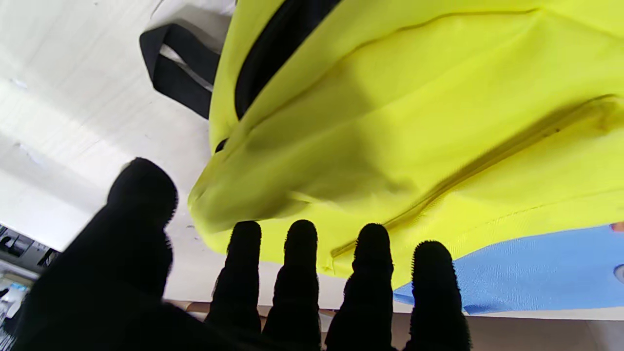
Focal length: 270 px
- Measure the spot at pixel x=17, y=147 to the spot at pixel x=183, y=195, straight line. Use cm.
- 22.0 cm
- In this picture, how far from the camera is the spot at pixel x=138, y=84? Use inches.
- 8.3 in
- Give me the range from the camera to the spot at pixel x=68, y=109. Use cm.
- 25.0 cm
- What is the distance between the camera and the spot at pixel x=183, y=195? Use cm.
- 33.2 cm
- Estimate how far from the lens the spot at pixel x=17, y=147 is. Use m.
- 0.329 m
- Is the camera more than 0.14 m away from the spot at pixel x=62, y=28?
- Yes
